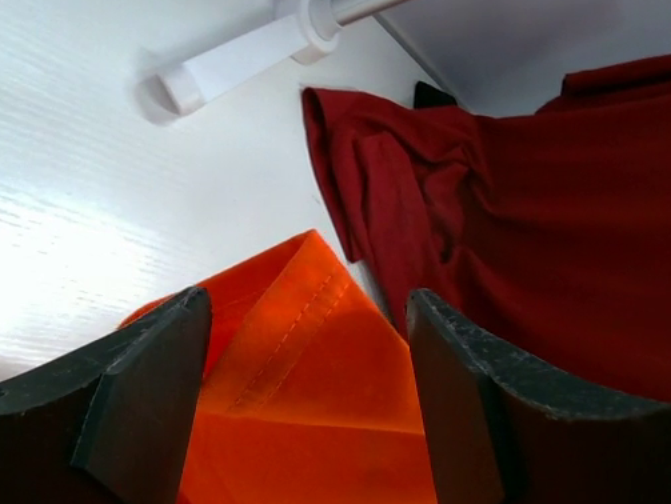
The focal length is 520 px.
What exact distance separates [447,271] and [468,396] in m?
0.433

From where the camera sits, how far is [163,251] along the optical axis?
311 mm

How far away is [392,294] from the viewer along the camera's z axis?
1.583 feet

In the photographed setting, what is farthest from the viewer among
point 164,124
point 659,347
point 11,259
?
point 659,347

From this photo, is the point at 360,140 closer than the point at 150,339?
No

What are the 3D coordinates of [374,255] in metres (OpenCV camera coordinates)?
(0.035, 0.003, 0.477)

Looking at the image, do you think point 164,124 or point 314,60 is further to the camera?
point 314,60

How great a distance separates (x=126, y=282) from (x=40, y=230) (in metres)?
0.053

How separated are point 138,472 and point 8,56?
0.243 m

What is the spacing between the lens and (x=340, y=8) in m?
0.415

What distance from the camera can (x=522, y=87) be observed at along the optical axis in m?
0.750

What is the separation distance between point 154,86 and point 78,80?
0.050 meters

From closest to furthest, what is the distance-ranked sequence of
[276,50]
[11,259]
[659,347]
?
[11,259]
[276,50]
[659,347]

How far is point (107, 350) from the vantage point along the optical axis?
0.097m

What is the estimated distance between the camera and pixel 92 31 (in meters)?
0.291

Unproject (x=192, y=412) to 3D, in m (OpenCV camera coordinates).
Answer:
(-0.036, 0.040, 0.131)

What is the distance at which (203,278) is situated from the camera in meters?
0.333

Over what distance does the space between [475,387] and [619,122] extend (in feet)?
1.812

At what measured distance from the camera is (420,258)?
49.6 centimetres

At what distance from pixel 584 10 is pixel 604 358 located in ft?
1.342

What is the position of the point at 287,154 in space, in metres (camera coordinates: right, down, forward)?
(-0.039, -0.079, 0.417)

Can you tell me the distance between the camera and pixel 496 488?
0.075 meters
